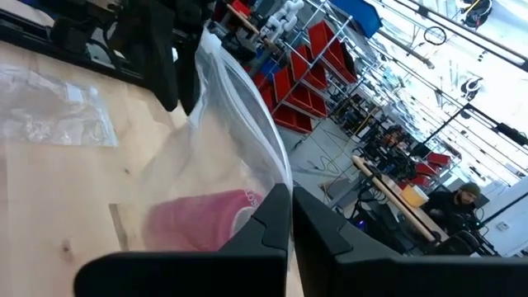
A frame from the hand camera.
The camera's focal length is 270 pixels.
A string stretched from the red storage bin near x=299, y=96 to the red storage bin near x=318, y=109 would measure 0.481 m.
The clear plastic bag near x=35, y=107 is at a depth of 0.363 m.
